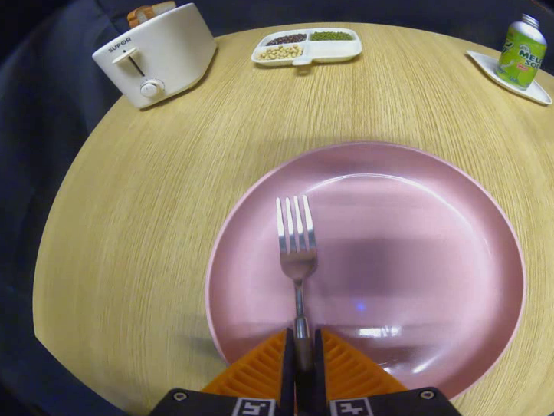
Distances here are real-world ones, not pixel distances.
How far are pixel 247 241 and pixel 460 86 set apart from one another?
318 mm

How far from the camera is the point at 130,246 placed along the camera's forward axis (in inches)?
8.21

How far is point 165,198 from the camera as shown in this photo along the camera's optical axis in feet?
0.731

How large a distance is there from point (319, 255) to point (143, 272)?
0.499 ft

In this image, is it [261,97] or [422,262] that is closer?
[422,262]

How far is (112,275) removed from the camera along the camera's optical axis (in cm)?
20.1

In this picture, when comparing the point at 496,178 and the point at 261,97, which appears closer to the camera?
the point at 496,178

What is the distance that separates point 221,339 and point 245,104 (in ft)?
0.854

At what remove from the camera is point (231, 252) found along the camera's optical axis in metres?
0.153

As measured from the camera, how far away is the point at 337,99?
23.6cm

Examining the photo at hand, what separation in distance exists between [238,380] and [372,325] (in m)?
0.092

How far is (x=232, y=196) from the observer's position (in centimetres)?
20.4

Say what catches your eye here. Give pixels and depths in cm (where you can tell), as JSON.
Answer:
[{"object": "white toaster", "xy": [158, 57]}, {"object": "wooden worktop", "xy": [131, 237], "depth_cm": 21.3}, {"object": "pink plate", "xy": [422, 199], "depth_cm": 15.6}, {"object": "green can", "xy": [522, 53]}, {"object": "white saucer", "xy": [533, 91]}, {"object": "fork", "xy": [296, 241], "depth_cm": 15.7}]

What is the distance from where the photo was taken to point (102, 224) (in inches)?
9.24

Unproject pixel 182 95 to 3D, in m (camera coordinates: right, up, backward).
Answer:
(-0.141, 0.189, -0.315)

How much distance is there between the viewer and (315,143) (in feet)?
0.695

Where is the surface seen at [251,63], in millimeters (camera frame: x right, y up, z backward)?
(-45, 251, -319)

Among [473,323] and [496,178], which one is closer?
[473,323]
